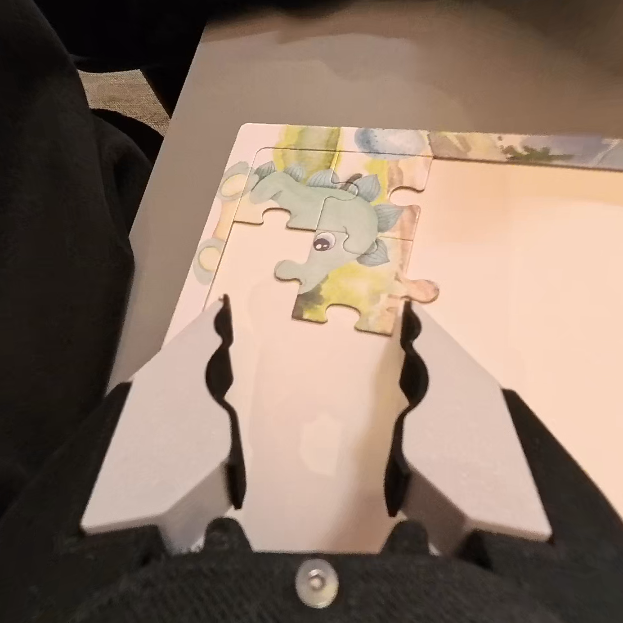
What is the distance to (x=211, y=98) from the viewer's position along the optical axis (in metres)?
0.228

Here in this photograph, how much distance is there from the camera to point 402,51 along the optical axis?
0.204m

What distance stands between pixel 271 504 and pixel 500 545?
110mm

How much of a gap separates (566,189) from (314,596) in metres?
0.181

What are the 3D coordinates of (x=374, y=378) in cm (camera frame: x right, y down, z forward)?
(2.7, 2.8, 15.2)

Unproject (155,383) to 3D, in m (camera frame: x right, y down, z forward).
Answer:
(-0.038, 0.018, 0.090)

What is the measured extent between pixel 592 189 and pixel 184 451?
18.6 centimetres

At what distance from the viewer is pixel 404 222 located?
171 millimetres

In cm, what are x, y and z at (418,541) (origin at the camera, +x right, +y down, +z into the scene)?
(1.7, 3.7, 5.5)

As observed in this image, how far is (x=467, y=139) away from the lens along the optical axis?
0.581 ft

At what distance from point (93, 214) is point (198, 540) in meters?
0.180

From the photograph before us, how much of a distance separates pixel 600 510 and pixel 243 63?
0.268 metres

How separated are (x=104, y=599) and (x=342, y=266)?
0.473 feet

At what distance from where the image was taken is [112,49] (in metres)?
0.296

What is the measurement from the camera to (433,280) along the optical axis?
159mm

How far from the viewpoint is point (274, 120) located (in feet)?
0.691

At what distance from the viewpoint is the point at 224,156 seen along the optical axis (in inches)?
8.32

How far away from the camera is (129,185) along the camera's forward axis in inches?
9.05
